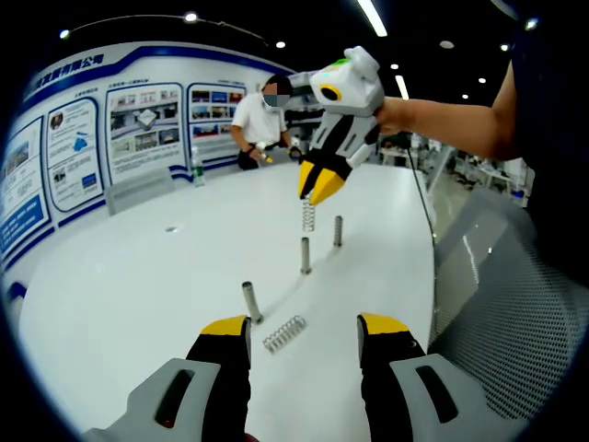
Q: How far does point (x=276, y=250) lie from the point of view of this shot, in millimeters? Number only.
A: 356
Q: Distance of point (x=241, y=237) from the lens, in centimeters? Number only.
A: 40.8
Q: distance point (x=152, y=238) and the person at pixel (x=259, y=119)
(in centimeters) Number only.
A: 139.0
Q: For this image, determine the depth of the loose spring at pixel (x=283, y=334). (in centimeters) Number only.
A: 18.6
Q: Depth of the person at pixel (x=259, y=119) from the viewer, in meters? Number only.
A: 1.439
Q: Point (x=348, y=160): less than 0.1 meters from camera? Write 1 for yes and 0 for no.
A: 0
